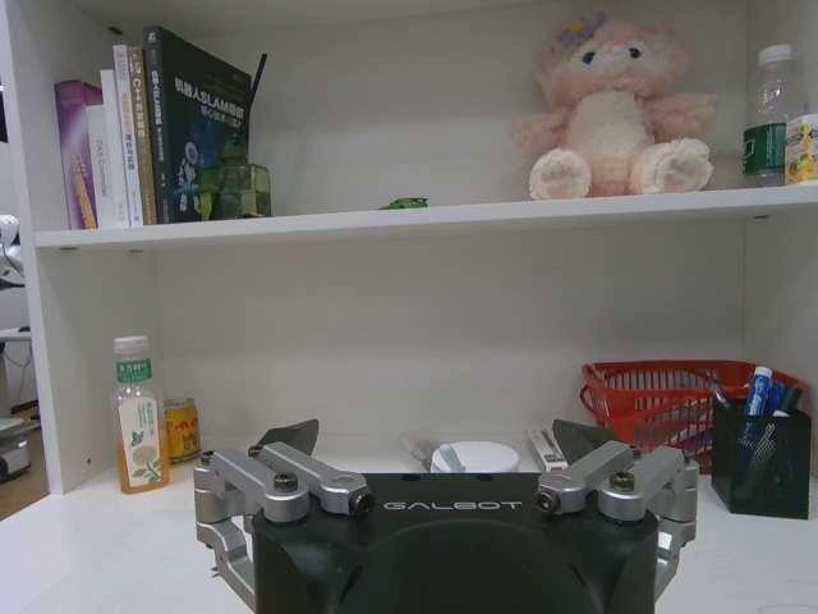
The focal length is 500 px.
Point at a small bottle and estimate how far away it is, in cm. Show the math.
Position in the image: (143, 463)
Opposite edges: (129, 337), (146, 490)
Size in the image = √((146 - 129)² + (490 - 337)²) = 154 px
True size ≈ 20.4 cm
Depth = focal length × true size / size in the image = 500 × 20.4 / 154 = 66.2 cm
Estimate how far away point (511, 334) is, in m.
0.812
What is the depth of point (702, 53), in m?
0.737
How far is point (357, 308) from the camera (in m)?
0.839
